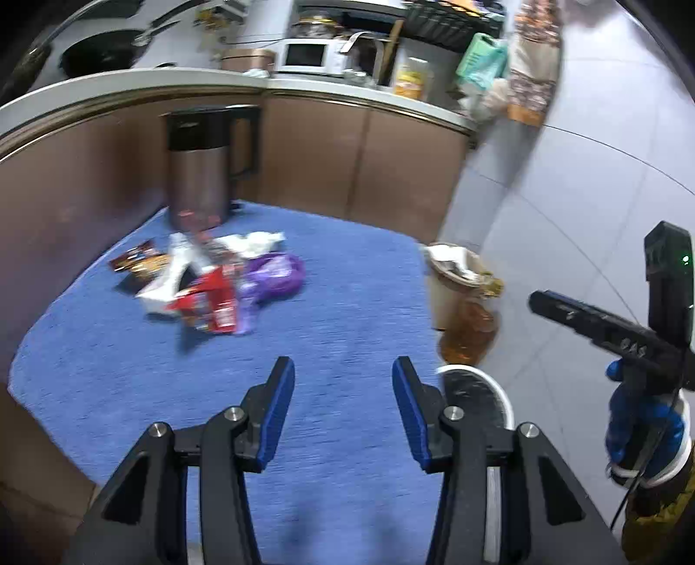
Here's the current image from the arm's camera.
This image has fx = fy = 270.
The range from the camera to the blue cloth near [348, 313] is 36cm.
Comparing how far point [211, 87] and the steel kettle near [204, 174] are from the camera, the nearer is the steel kettle near [204, 174].
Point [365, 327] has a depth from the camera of 34cm.
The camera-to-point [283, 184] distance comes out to 114cm.
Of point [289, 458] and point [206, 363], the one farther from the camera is point [206, 363].
